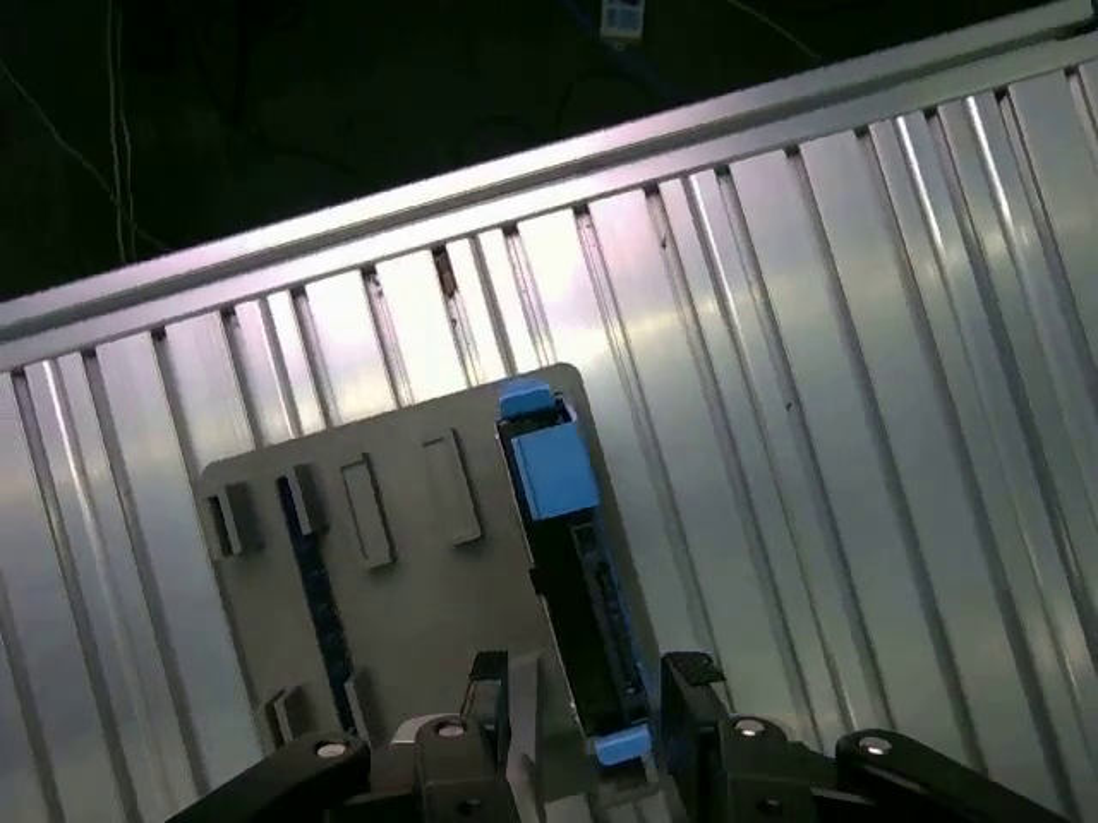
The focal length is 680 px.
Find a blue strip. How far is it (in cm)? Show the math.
Position in the image: (627, 744)
Edges: (596, 755), (650, 737)
Size in pixels = √((650 − 596)² + (755 − 737)²) = 57 px
True size ≈ 1.6 cm
Depth = focal length × true size / size in pixels = 680 × 1.6 / 57 = 19.1 cm
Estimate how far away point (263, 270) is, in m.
0.369
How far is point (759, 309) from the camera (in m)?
0.370
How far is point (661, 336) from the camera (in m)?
0.366
